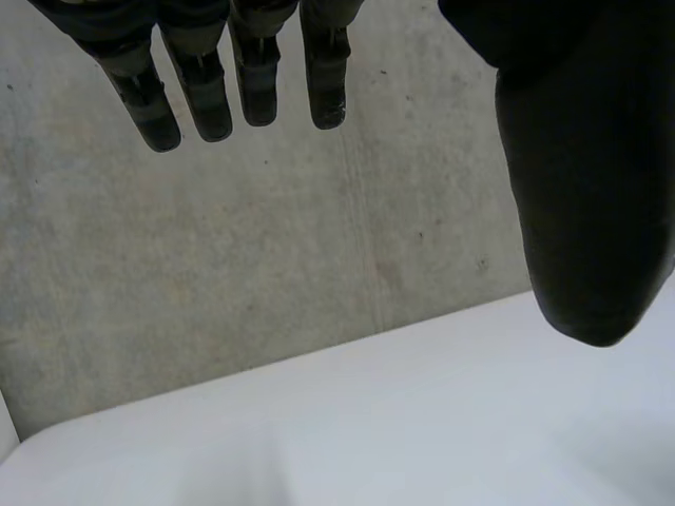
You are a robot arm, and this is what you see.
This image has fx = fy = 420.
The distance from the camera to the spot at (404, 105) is 0.678 m.
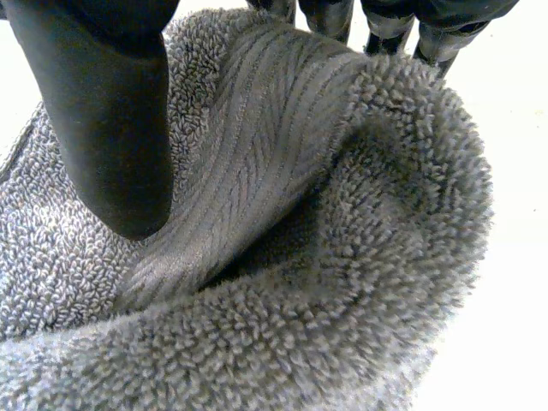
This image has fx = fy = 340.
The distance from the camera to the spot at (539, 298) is 0.423 m.
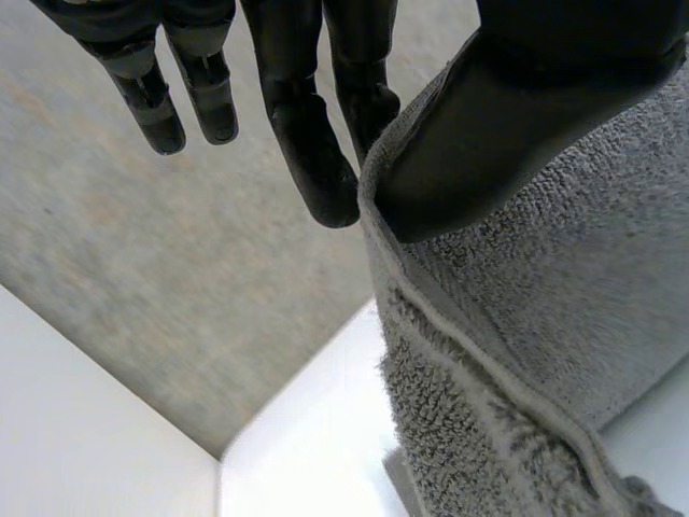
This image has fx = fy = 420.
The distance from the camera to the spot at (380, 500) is 0.405 m.
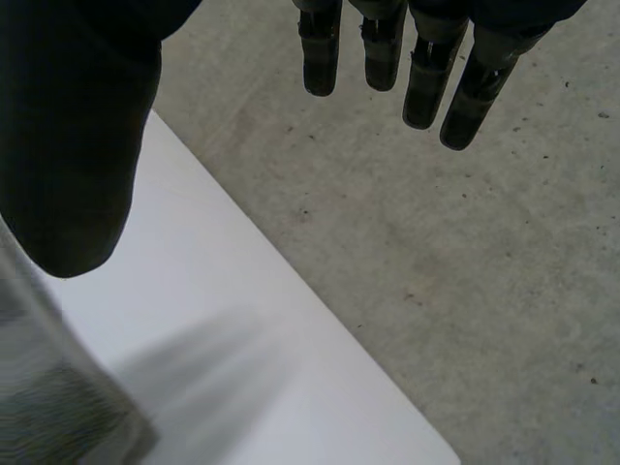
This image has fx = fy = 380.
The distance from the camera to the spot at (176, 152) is 0.617 m.
